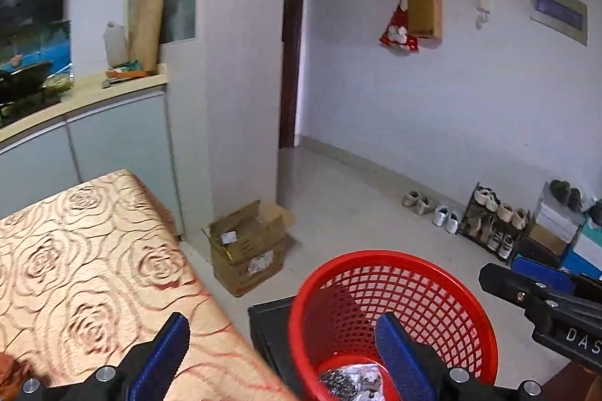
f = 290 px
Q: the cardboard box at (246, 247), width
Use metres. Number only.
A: 0.363
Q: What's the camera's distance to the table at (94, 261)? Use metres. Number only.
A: 0.265
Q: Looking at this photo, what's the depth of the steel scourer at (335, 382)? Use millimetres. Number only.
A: 324
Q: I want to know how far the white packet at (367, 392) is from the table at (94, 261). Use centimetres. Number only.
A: 36.0
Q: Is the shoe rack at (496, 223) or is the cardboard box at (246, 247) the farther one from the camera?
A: shoe rack
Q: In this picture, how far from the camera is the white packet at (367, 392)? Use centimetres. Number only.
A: 31.8
